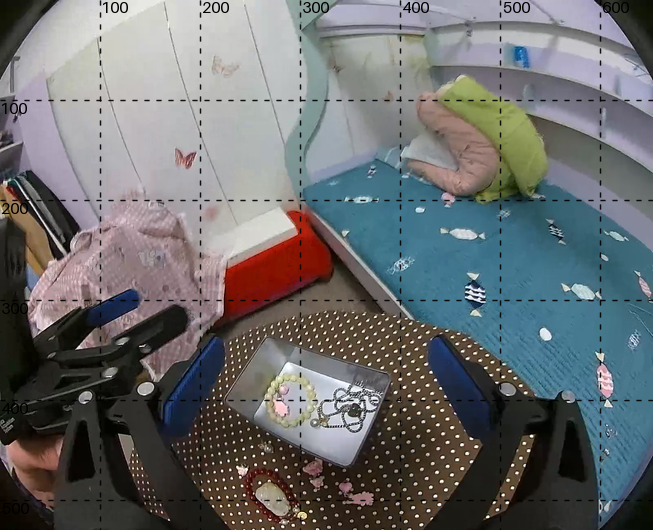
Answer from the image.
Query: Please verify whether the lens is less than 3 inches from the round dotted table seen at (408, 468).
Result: no
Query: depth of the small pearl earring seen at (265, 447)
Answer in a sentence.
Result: The camera is 8.6 inches from the small pearl earring seen at (265, 447).
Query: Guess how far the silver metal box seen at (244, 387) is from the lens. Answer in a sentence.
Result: The depth is 9.3 inches.
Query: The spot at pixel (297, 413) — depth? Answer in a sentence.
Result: That's 9.9 inches.
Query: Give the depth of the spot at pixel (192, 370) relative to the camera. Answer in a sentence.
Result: It's 3.1 inches away.
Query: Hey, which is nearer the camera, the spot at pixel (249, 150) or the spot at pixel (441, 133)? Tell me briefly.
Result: the spot at pixel (441, 133)
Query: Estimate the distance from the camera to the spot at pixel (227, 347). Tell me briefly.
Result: Approximately 13.7 inches.
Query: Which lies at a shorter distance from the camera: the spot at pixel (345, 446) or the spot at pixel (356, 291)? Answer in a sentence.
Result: That's the spot at pixel (345, 446).
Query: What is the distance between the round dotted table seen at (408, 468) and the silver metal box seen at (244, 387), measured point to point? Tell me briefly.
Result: Close to 7.5 inches.
